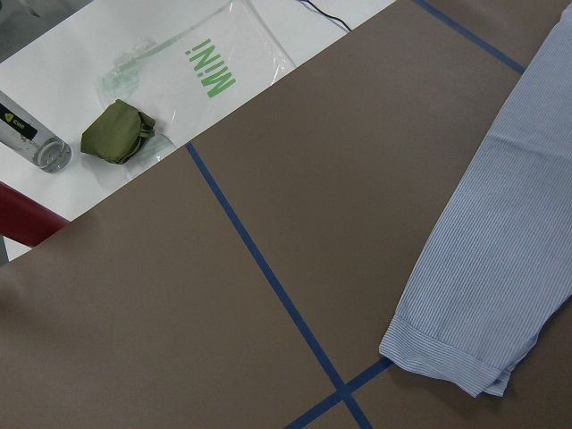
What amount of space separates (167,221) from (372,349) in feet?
1.019

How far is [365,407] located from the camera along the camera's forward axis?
406mm

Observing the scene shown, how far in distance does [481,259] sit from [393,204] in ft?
0.366

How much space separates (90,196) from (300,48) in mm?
468

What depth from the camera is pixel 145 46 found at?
35.23 inches

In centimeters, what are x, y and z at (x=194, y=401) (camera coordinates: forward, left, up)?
(45.0, 10.0, -20.0)

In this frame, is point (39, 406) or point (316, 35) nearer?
point (39, 406)

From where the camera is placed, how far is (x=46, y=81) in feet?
3.064

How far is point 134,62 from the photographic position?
883 mm

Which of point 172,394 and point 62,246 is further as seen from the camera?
point 62,246

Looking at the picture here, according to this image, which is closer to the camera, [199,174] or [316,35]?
[199,174]

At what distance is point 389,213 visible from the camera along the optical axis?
484 mm

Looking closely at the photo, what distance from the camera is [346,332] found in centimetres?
44.0

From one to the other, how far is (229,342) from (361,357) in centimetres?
14.8

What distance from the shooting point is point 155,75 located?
0.846m

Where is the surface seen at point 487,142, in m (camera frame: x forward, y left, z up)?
(0.487, -0.236, 0.087)

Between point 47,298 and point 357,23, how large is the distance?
0.682 m

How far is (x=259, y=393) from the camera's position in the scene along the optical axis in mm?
437

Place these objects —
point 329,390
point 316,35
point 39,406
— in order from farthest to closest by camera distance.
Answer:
1. point 316,35
2. point 39,406
3. point 329,390

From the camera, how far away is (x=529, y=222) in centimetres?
43.8

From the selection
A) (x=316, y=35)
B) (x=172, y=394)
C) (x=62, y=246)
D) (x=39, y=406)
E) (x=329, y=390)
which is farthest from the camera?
(x=316, y=35)

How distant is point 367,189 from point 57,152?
59.9 cm

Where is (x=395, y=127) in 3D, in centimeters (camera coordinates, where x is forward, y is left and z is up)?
(53.1, -13.9, 11.4)
